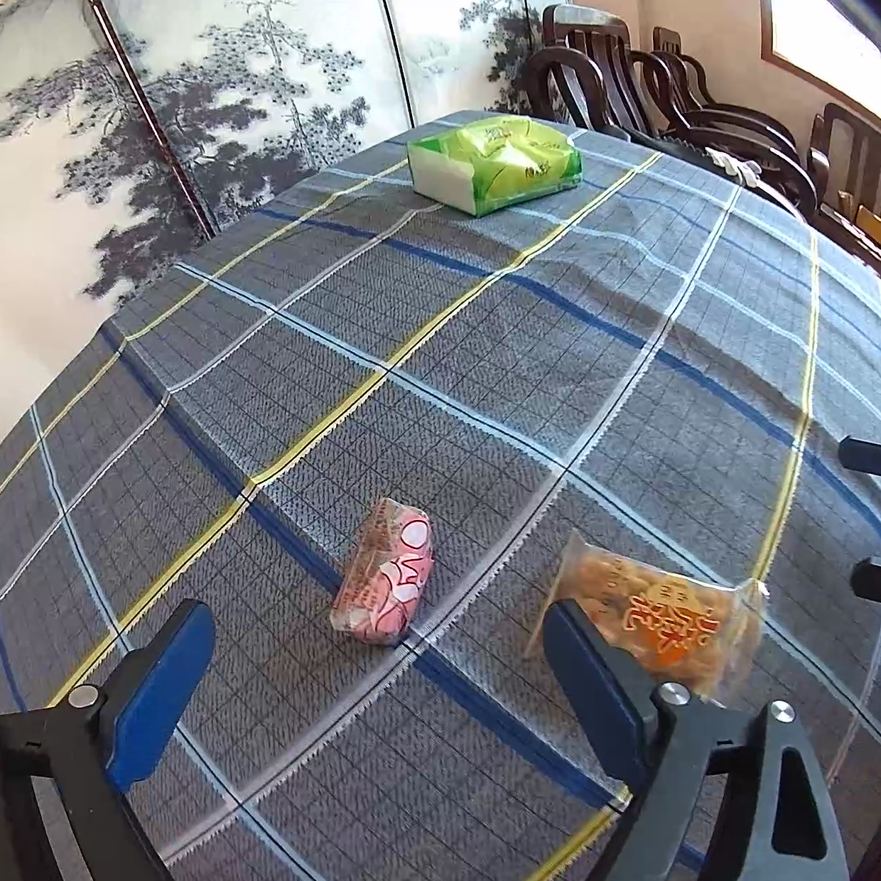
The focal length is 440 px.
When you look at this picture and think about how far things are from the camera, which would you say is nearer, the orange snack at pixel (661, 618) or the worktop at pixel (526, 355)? The orange snack.
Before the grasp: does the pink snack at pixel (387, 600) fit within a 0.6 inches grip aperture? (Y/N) N.
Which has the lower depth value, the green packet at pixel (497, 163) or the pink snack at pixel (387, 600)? The pink snack.
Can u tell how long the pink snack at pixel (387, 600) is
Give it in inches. Approximately 2.0 inches.
